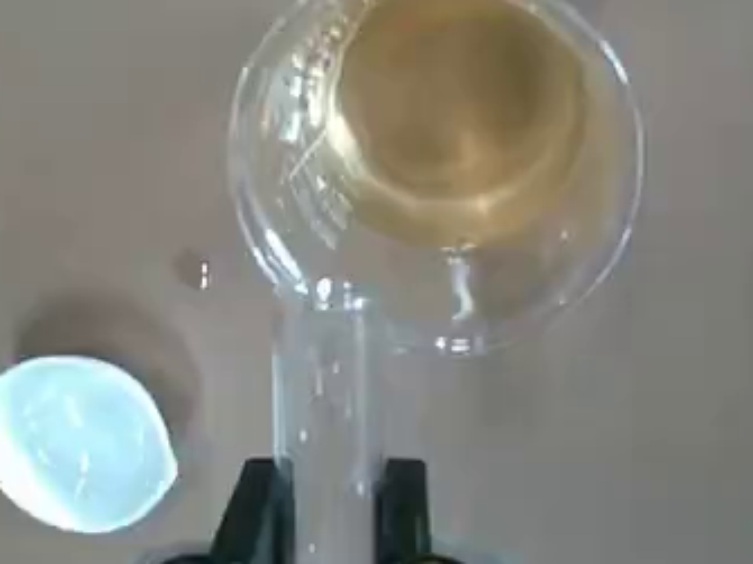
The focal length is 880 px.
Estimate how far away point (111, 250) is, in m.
0.285
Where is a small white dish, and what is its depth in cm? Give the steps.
Location: (73, 441)
Opposite edges: (31, 357), (117, 528)
Size in the image = sqrt((117 - 31)^2 + (528 - 357)^2) = 191 px
True size: about 6.6 cm
Distance = focal length * true size / size in the image = 880 * 6.6 / 191 = 30.4 cm
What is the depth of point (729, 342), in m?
0.274
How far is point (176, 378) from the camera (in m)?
0.299
